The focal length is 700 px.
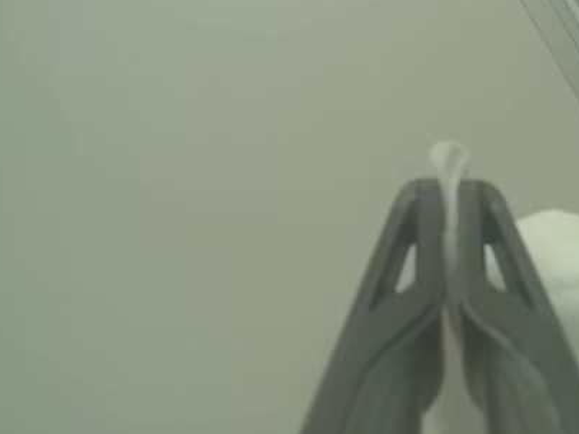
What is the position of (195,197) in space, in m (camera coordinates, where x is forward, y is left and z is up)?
(0.445, 0.054, 0.013)

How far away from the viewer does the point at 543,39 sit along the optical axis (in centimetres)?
43.4

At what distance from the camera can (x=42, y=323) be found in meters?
0.444

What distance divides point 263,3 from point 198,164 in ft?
0.366

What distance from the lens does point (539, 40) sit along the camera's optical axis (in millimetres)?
434

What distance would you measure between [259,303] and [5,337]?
0.140 meters

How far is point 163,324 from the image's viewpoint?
1.431 feet

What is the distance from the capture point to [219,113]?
0.450 metres

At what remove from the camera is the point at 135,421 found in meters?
0.430

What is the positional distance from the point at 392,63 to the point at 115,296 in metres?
0.215

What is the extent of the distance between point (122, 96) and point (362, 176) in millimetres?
154

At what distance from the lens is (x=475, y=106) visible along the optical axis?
17.11 inches

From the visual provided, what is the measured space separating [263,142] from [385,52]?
96 mm

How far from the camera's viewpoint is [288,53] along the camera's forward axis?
0.451 m

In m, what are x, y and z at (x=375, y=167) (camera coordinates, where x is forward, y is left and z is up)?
(0.436, -0.052, 0.031)

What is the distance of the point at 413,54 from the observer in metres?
0.443

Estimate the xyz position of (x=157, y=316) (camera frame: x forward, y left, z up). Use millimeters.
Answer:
(437, 72, -56)

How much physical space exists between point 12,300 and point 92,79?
0.136 m
